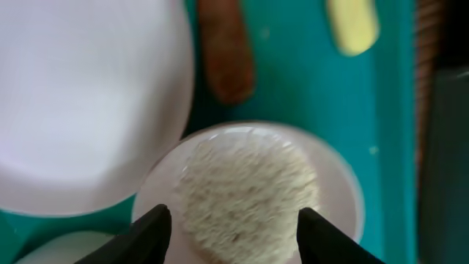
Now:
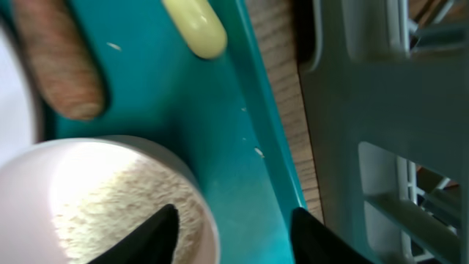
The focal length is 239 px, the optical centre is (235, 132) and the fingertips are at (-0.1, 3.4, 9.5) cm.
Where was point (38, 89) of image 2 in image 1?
[203, 73]
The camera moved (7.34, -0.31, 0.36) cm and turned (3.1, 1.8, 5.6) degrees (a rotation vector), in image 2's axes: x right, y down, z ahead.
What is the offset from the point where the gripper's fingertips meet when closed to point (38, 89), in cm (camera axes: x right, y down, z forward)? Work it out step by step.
In image 1: (203, 73)
Lens distortion: small
With the camera's turn undone = (203, 73) rotated by (-3.1, -1.8, -5.6) degrees = (191, 90)
Shift in x = 191 - 38 = 153 px
Pixels from centre = 191 - 235 = -44 px
Depth = (focal length * move right - pixels from centre * move ahead) / shift = (239 * 7.34 - (-44) * 0.36) / 153 = (1754.26 - (-15.84)) / 153 = 1770.1 / 153 = 11.6 cm
Right of the camera: about -9.7 cm
Down from the camera: about -2.2 cm
Offset = (right, down, depth) - fingertips = (-9.7, -2.2, 11.6) - (-0.1, 3.4, 9.5) = (-9.6, -5.6, 2.1) cm
Would closing now pinch that exact spot? no
